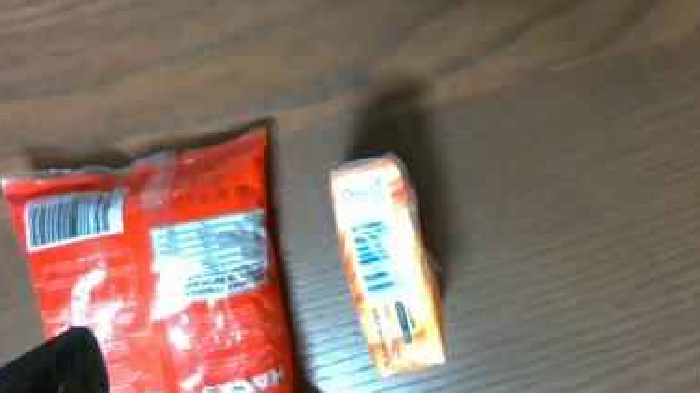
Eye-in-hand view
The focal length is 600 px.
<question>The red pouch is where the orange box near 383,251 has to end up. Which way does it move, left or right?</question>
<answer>left</answer>
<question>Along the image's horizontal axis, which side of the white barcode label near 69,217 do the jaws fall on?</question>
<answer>right</answer>
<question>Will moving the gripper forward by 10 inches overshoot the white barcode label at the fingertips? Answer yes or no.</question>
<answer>yes</answer>
